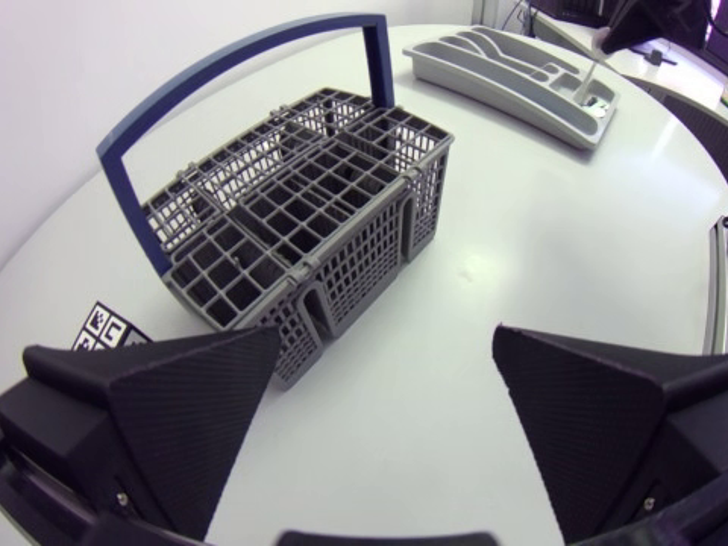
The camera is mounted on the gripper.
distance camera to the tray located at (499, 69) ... 18.7 in
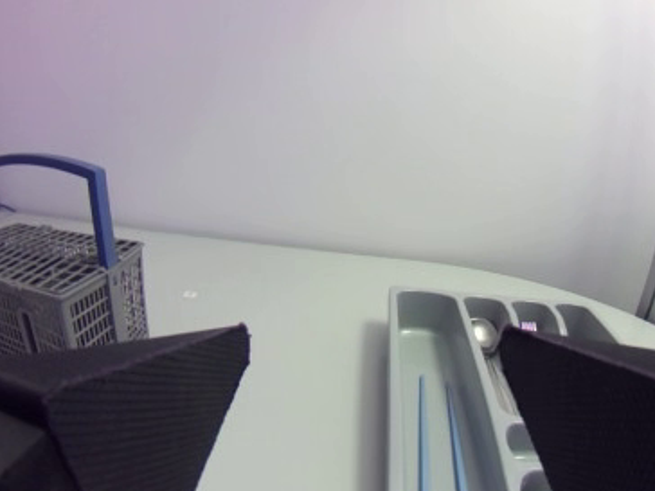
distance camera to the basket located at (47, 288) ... 11.2 in
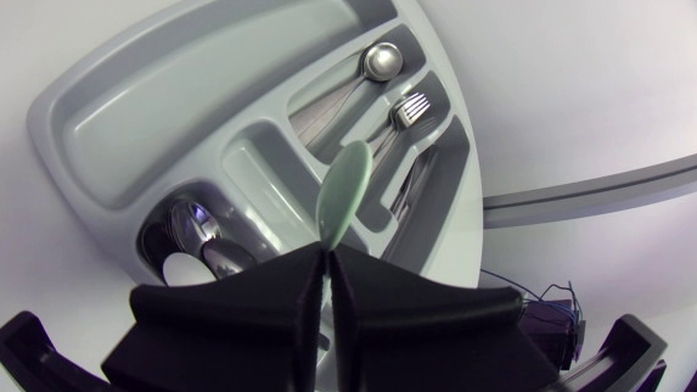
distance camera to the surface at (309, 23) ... 9.5 in
